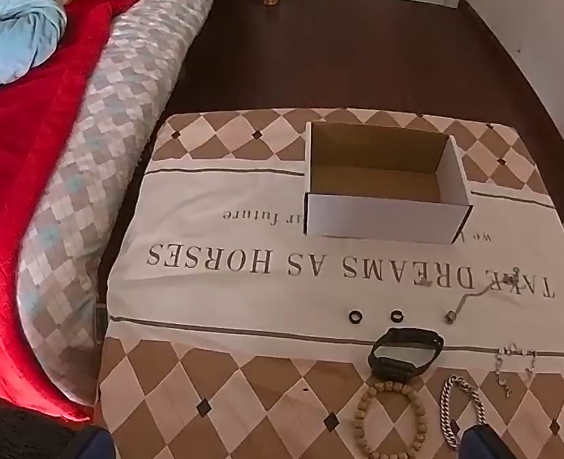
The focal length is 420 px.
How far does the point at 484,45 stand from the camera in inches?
68.70

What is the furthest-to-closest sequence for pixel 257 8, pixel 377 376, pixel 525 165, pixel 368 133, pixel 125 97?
pixel 257 8 → pixel 125 97 → pixel 525 165 → pixel 368 133 → pixel 377 376

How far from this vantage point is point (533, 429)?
0.327m

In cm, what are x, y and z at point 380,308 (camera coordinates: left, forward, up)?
(-10.2, 41.7, -8.0)

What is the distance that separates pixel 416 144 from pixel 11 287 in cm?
52.4

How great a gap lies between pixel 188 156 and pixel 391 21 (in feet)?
5.664

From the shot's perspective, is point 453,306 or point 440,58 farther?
point 440,58

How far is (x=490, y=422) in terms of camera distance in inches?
13.27

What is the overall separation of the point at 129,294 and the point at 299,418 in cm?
22.8

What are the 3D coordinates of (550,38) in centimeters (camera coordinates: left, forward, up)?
(-97.6, 119.7, 77.2)

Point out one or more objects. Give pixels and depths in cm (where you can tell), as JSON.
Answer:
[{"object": "box", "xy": [385, 185], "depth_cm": 52.0}, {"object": "bead bracelet", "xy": [390, 420]}]

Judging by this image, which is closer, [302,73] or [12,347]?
[12,347]

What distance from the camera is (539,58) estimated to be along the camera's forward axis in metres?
1.300

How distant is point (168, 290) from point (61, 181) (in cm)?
24.1

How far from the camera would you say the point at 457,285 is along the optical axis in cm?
43.2

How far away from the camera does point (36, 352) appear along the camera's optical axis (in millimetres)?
444

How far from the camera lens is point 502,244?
0.468 m

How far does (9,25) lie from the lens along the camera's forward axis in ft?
1.918
